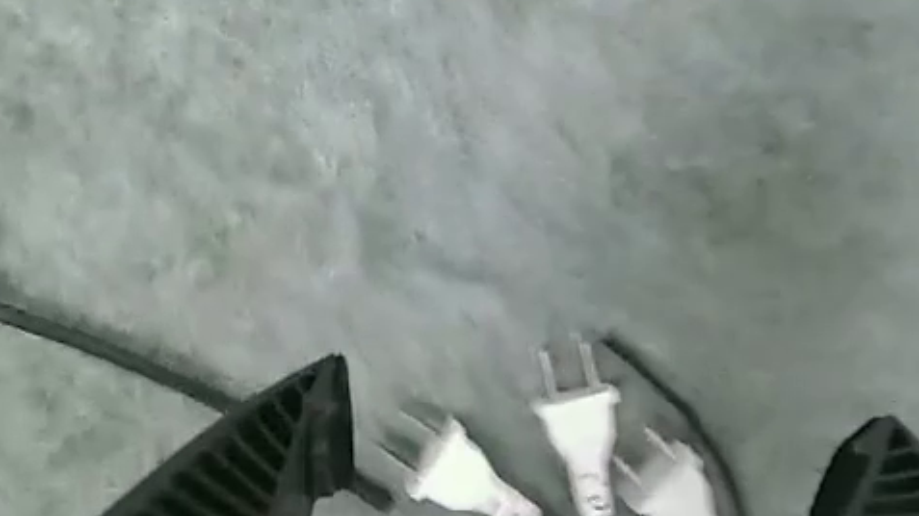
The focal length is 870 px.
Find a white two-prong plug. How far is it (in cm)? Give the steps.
Pixel: (578, 416)
Endpoints: (552, 443), (616, 416)
Size in the image = √((616 - 552)² + (443 - 416)²) = 69 px
Actual size ≈ 2.0 cm
Distance = focal length · actual size / size in the image = 870 · 2.0 / 69 = 25.2 cm
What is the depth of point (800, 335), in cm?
26.6
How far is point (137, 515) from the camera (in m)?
0.093
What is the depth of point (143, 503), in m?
0.094
